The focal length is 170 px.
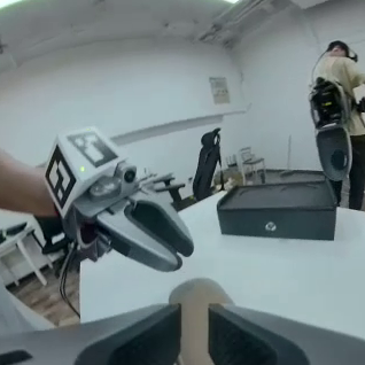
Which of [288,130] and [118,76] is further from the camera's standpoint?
[288,130]

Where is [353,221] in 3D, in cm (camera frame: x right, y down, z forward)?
(37.9, 6.7, 27.8)

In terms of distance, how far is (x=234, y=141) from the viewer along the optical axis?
3524 millimetres

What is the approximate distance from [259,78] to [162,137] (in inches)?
88.54

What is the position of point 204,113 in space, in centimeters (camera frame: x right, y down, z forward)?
(40.1, -127.3, 317.3)

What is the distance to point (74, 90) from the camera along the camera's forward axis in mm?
2240

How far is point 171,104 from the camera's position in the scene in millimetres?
2891

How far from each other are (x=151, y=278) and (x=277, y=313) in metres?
0.238

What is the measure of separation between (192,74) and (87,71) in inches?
68.12

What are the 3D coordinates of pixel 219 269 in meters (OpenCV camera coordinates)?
(0.068, 0.155, 0.280)

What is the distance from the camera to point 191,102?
3.041 metres

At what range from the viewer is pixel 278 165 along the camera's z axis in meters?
3.318

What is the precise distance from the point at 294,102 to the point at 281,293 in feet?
11.387

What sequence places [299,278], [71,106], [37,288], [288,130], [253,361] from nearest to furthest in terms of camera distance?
1. [253,361]
2. [299,278]
3. [37,288]
4. [71,106]
5. [288,130]

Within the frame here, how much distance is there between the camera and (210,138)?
5.210ft

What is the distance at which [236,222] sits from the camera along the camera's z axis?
0.357 m

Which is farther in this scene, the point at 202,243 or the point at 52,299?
the point at 52,299

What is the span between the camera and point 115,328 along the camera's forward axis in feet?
0.177

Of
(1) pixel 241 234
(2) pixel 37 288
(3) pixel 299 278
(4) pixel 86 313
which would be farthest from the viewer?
(2) pixel 37 288

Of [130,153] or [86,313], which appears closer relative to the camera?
[86,313]

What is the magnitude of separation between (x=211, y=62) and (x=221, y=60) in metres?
0.258

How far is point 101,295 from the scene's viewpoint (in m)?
0.285

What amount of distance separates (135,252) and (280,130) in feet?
12.028
